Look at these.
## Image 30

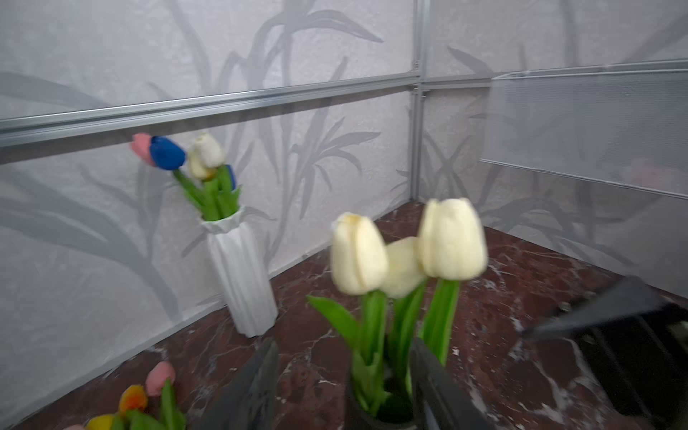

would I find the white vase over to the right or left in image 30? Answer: Left
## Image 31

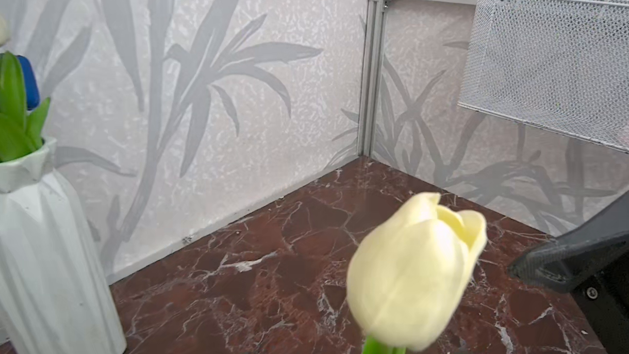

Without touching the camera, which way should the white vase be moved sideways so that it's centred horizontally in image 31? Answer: Right
